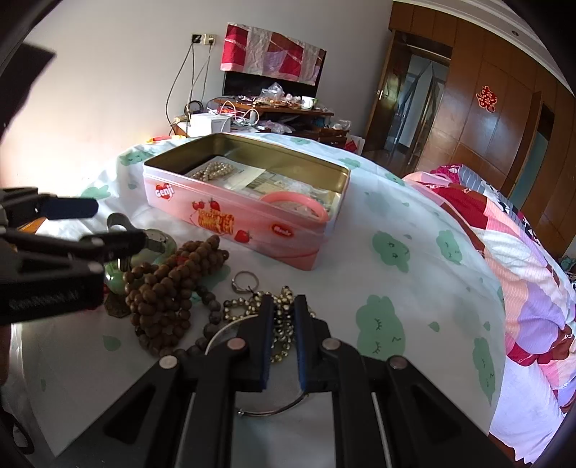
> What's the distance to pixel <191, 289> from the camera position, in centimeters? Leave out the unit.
12.7
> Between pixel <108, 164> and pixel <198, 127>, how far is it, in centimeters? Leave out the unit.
97.0
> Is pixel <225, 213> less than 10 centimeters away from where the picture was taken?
no
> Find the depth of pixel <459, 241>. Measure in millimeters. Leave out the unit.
255
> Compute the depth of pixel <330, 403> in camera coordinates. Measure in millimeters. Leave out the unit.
101
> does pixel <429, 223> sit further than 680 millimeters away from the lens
no
